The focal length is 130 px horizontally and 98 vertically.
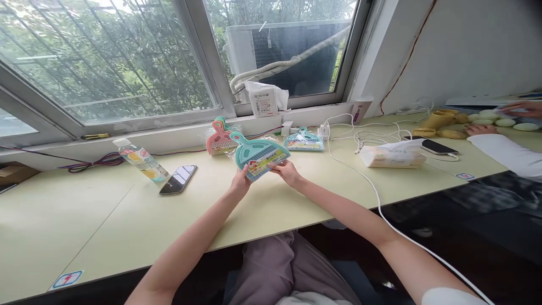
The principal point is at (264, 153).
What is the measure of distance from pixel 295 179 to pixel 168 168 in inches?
21.68

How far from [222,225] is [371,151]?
0.545 meters

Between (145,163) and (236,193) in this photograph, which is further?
(145,163)

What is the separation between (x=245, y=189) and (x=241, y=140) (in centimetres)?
19.8

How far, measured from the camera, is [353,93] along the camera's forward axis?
769mm

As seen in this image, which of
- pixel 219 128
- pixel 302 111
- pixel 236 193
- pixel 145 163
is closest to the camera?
pixel 236 193

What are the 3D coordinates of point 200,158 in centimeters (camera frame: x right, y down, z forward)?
(-30.1, 3.0, 63.7)

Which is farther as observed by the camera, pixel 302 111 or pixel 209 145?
pixel 302 111

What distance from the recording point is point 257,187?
387 mm

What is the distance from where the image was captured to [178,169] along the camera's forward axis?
0.572 m

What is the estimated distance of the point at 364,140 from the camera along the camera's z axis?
0.628 m

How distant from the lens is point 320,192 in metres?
0.345

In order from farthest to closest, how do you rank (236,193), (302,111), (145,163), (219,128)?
(302,111) → (219,128) → (145,163) → (236,193)

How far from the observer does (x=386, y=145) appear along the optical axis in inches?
16.55

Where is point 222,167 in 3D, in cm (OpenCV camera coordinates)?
(-18.6, 8.5, 60.7)

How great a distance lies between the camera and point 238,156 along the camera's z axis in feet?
1.343

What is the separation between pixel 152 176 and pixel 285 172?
0.477 m

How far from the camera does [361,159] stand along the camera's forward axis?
1.639ft

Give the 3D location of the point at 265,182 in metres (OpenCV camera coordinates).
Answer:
(0.005, 0.116, 0.399)

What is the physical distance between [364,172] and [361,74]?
0.688m

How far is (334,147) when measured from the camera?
59.8cm

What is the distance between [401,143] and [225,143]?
62.3 cm
